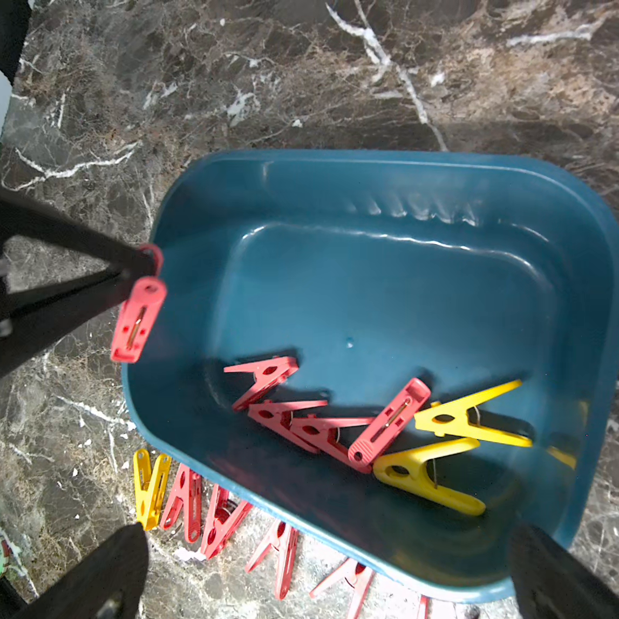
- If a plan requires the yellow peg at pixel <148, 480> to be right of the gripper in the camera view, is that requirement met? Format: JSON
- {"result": "no"}
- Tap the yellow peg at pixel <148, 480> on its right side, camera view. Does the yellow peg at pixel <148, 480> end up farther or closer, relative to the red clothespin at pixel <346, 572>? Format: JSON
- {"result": "farther"}
